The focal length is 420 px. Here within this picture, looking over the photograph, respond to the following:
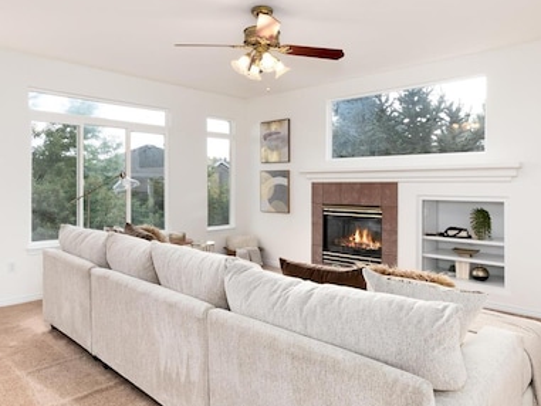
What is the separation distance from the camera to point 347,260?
5.70m

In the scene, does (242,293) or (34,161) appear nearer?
(242,293)

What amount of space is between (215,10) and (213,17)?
15 centimetres

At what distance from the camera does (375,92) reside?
211 inches

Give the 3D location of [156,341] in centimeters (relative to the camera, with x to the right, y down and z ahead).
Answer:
(-62, 75, 232)

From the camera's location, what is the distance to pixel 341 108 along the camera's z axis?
5.78m

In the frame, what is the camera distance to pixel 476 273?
4.59 metres

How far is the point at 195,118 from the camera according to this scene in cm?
616

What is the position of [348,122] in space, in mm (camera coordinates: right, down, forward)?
(1059, -1090, 5714)

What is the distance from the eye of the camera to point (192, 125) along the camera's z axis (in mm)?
6136

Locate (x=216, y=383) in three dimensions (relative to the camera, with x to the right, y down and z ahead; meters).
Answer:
(-0.25, 0.82, 1.95)

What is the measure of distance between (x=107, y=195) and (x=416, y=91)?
4.00 m

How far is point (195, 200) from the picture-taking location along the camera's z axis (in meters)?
6.21

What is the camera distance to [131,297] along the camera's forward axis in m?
2.52

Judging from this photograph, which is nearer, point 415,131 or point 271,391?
point 271,391

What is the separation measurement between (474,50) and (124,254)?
3933mm

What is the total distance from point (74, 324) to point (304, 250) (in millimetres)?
3552

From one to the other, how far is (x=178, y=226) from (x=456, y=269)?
3.64 metres

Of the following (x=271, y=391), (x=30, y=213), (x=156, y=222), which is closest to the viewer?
(x=271, y=391)

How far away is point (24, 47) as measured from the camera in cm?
433

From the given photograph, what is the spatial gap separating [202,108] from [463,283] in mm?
4177

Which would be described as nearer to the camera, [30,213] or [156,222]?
[30,213]

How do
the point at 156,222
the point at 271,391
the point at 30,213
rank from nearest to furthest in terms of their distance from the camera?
the point at 271,391, the point at 30,213, the point at 156,222
